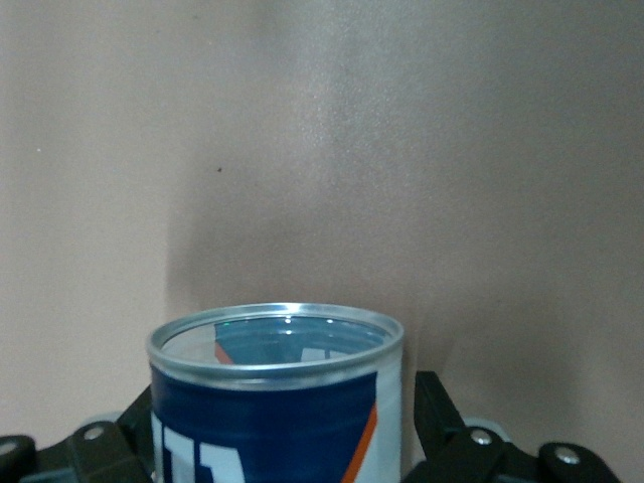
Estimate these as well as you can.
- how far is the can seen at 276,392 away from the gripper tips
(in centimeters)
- 8.4cm
